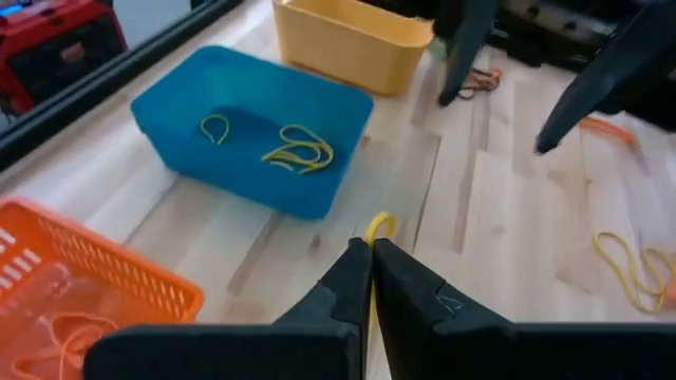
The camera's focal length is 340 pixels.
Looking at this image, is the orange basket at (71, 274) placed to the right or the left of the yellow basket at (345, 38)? left
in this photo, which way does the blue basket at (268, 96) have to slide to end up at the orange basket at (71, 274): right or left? left
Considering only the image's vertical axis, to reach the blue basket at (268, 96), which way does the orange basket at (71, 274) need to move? up
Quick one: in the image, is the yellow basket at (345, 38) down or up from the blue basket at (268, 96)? up
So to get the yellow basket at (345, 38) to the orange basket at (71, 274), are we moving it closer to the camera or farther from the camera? closer
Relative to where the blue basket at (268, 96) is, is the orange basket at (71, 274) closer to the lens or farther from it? closer
